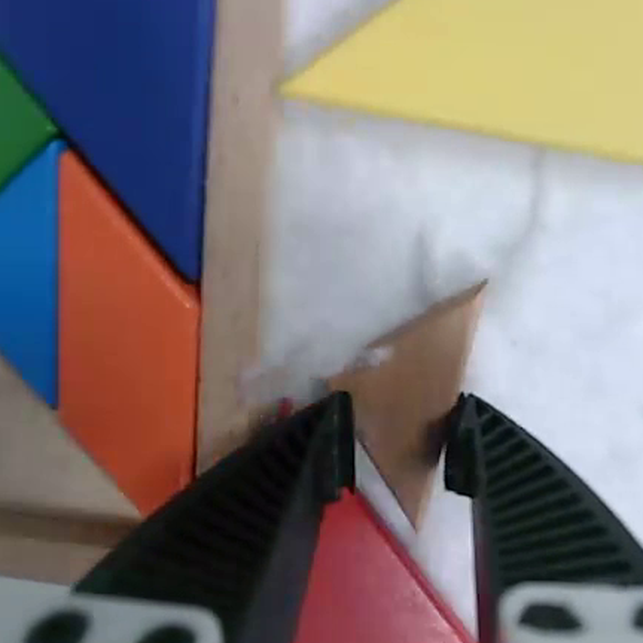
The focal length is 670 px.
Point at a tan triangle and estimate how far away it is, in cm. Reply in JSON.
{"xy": [404, 396], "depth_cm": 11.9}
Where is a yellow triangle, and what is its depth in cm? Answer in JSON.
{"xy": [593, 51], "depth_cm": 10.4}
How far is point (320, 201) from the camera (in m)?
0.120
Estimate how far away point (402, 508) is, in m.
0.127
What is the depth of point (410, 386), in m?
0.119
